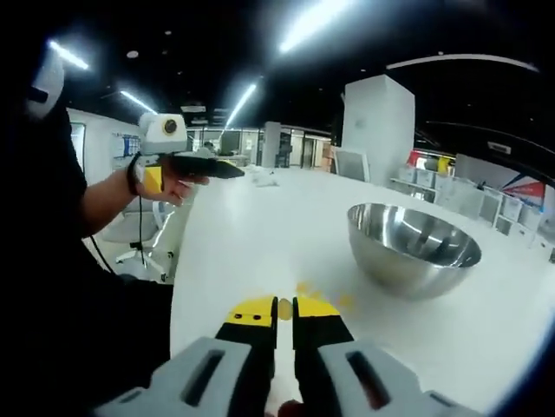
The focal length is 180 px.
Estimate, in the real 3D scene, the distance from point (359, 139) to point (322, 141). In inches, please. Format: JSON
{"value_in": 122.5}
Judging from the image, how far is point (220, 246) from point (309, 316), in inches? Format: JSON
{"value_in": 9.5}
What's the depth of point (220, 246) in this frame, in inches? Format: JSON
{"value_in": 11.4}
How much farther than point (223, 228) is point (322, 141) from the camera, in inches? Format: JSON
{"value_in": 220.4}
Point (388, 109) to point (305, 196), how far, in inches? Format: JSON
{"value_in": 112.7}
